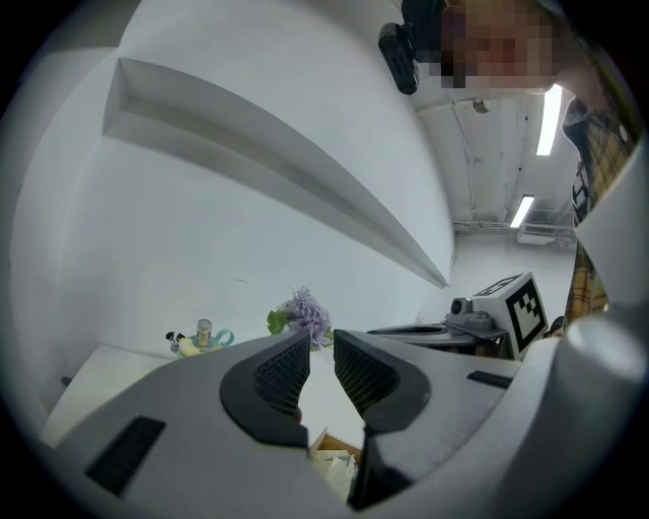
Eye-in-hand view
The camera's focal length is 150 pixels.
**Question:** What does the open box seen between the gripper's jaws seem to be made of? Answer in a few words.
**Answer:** Brown cardboard

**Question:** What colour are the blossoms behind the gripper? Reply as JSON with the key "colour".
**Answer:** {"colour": "purple"}

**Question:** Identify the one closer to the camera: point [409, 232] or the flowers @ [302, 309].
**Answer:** the flowers @ [302, 309]

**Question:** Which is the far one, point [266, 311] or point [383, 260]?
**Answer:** point [383, 260]

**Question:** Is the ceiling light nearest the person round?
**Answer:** No, it is a long, straight strip light.

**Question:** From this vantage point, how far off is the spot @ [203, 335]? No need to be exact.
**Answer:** 23 centimeters

